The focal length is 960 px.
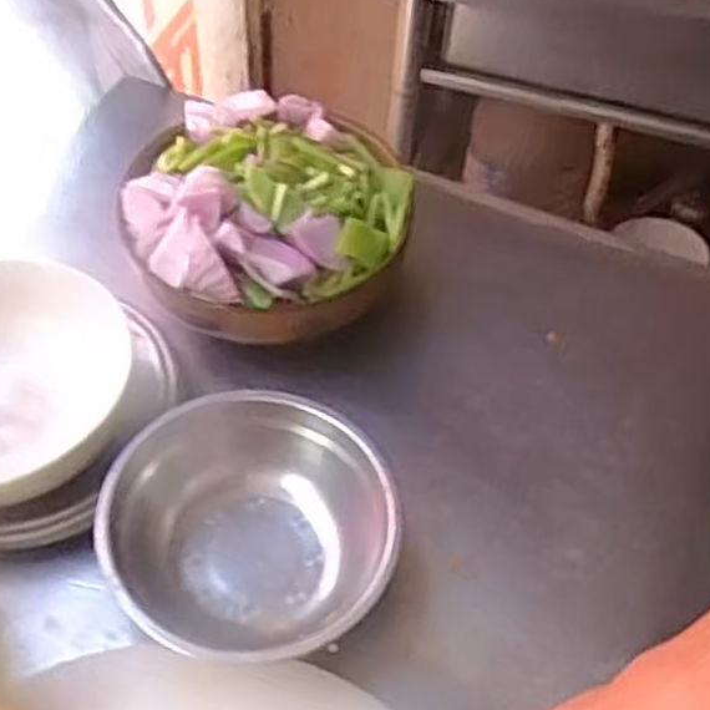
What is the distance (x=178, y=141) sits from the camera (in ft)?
2.266

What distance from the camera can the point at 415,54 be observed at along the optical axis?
53.17 inches

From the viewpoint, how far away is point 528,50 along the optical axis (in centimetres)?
132.8

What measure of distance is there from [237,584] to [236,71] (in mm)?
1280

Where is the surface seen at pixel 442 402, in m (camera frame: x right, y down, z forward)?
(0.060, 0.034, 0.658)

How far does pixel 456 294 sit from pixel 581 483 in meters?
0.172

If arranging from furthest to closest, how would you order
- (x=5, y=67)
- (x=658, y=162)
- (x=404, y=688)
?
(x=658, y=162) > (x=5, y=67) > (x=404, y=688)

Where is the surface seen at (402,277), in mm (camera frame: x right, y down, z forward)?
(34, -55, 709)

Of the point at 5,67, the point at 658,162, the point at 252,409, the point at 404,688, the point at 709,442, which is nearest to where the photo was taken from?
the point at 404,688

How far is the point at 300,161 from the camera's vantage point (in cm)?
66.7

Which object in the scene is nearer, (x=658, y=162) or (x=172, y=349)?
(x=172, y=349)

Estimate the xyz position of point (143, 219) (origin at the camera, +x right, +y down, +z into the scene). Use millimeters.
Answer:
(-142, -89, 648)

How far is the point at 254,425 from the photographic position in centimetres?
58.8

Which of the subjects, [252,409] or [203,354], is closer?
[252,409]

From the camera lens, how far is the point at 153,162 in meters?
0.690

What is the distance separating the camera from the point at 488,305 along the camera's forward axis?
71.8cm

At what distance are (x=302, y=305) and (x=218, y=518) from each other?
0.149 meters

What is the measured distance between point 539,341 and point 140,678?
370 mm

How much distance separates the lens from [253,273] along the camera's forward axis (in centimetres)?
61.8

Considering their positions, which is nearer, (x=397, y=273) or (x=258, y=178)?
(x=258, y=178)

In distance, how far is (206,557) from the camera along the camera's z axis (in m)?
0.584

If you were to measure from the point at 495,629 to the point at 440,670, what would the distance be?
4.3 centimetres

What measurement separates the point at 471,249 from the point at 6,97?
0.445m
